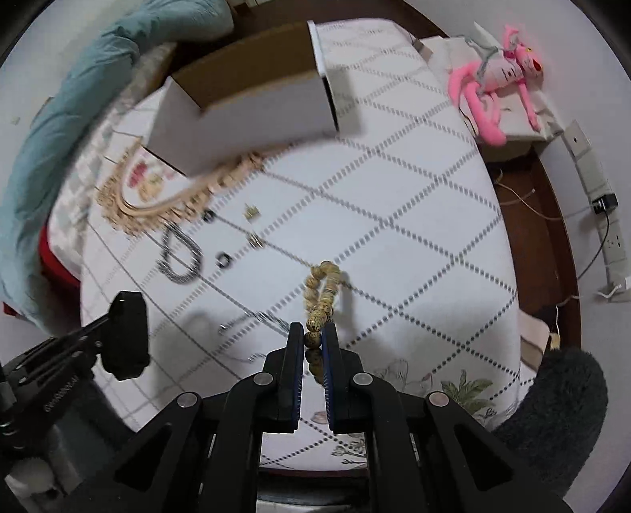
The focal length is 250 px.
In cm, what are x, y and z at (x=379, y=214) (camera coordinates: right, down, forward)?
(5.1, -3.3, 18.9)

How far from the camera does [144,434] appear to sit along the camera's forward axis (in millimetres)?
40

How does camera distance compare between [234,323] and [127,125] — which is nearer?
[234,323]

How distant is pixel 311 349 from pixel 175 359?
0.17 m

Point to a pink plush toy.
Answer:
(494, 75)

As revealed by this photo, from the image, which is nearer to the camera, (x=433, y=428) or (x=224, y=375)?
(x=433, y=428)

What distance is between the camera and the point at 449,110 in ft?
0.63

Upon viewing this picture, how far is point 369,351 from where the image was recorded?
0.561ft

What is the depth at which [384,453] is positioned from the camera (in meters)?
0.04

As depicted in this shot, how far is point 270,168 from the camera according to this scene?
0.724ft

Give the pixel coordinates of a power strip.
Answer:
(599,203)

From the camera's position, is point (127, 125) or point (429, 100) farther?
point (127, 125)

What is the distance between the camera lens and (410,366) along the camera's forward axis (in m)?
0.16

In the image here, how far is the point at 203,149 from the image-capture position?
211 millimetres

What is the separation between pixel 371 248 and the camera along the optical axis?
7.32 inches

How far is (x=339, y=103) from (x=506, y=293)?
235 millimetres

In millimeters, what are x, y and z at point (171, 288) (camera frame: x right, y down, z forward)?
(-148, 31, 221)

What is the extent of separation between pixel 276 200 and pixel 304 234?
0.138ft

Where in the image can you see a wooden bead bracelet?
(322,292)

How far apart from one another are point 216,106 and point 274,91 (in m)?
0.16
